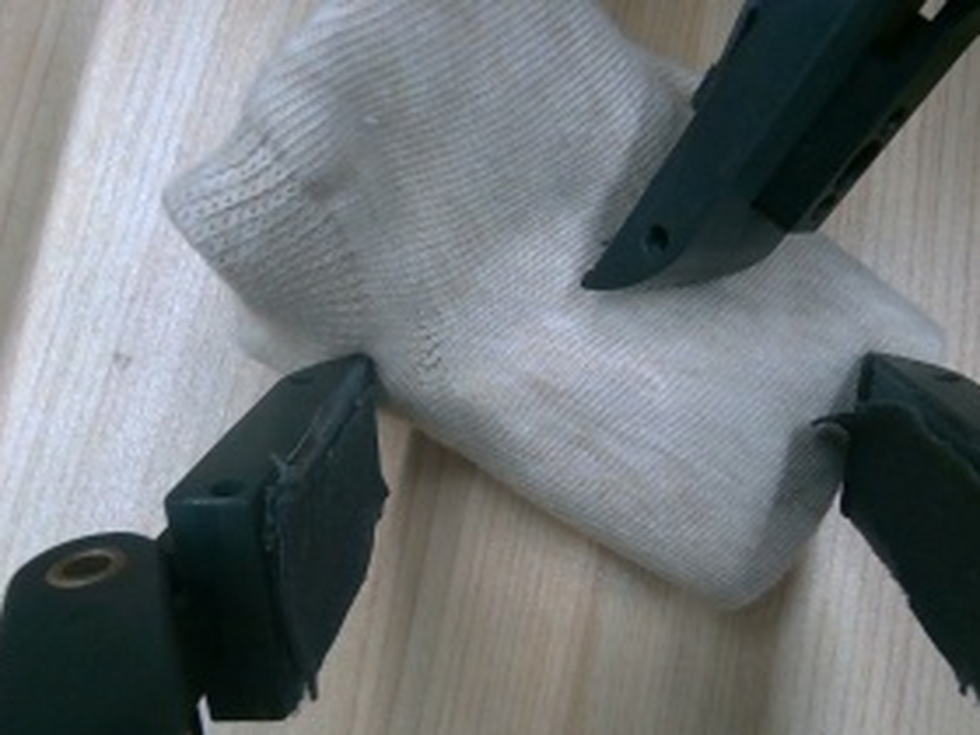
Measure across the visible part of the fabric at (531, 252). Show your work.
Physical span ≈ 7.4 cm
Edges: (268, 71), (839, 464)
Span in the image = √((839 - 268)² + (464 - 71)²) = 693 px
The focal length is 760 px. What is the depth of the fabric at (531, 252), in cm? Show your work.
Distance = focal length × physical span / span in the image = 760 × 7.4 / 693 = 8.1 cm
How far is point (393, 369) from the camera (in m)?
0.09
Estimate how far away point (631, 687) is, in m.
0.11
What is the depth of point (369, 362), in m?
0.09
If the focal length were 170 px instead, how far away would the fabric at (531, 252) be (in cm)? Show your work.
Distance = focal length × physical span / span in the image = 170 × 7.4 / 693 = 1.8 cm
